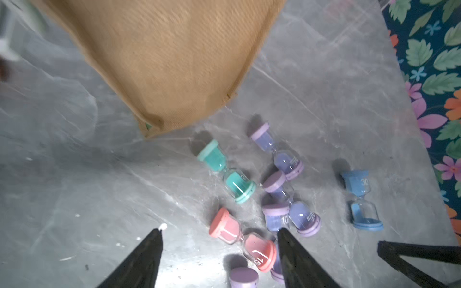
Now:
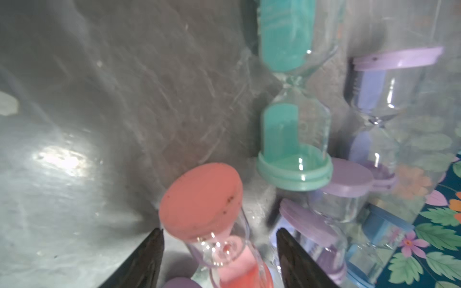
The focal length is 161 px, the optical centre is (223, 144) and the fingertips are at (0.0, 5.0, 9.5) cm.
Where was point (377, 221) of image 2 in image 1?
[348, 181]
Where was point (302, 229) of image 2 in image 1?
[267, 213]
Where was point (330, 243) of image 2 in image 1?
[286, 212]
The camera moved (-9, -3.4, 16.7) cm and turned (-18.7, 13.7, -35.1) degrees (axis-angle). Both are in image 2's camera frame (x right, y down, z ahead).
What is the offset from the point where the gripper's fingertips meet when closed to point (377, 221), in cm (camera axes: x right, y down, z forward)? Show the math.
Match in image 1: (348, 181)
Lens distortion: small
With the camera's turn undone = (348, 181) rotated by (18.7, -13.7, 35.1) degrees = (270, 172)
Disparity in x = 270 − 377 = -107 px
Pixels from centre = 270 − 223 = 47 px
Depth = (focal length × move right − pixels from centre × move ahead) ÷ disparity = (161 × (-9) − 47 × 16.7) ÷ (-107) = (-1449 − 784.9) ÷ (-107) = -2233.9 ÷ (-107) = 20.9 cm
Right of the camera ≈ 20.0 cm
Down from the camera ≈ 9.4 cm
Offset = (right, down, depth) − fingertips = (20.0, 9.4, 20.9) − (0.0, 5.0, 9.5) = (20.0, 4.4, 11.4) cm
If I closed now, would that point be between the fingertips? no
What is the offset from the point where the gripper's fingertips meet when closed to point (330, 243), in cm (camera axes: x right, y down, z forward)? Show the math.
Match in image 1: (286, 212)
Lens distortion: small
With the camera's turn undone = (286, 212) rotated by (18.7, -13.7, 35.1) degrees = (214, 167)
Disparity in x = 214 − 330 = -116 px
Pixels from centre = 214 − 223 = -9 px
Depth = (focal length × move right − pixels from centre × move ahead) ÷ disparity = (161 × (-9) − (-9) × 16.7) ÷ (-116) = (-1449 − (-150.3)) ÷ (-116) = -1298.7 ÷ (-116) = 11.2 cm
Right of the camera ≈ 7.5 cm
Down from the camera ≈ 6.5 cm
Offset = (right, down, depth) − fingertips = (7.5, 6.5, 11.2) − (0.0, 5.0, 9.5) = (7.5, 1.5, 1.7) cm
If I closed now, would that point be between the fingertips? no
